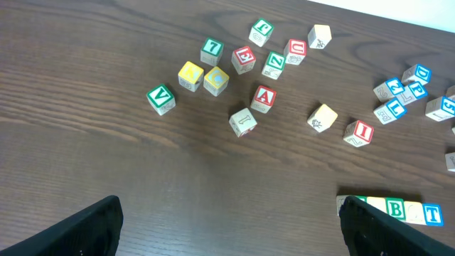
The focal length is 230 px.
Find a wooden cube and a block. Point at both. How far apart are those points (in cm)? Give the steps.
Wooden cube: at (320, 35), depth ~ 41.5 cm
Block: at (242, 121), depth ~ 34.5 cm
Offset in the image plane ~ 21.3 cm
Depth offset = 41.5 - 34.5 = 7.0 cm
Distance = sqrt(offset in the image plane**2 + depth offset**2) = sqrt(21.3**2 + 7.0**2) = 22.4 cm
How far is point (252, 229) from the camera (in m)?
0.331
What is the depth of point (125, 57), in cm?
38.3
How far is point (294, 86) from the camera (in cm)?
41.1
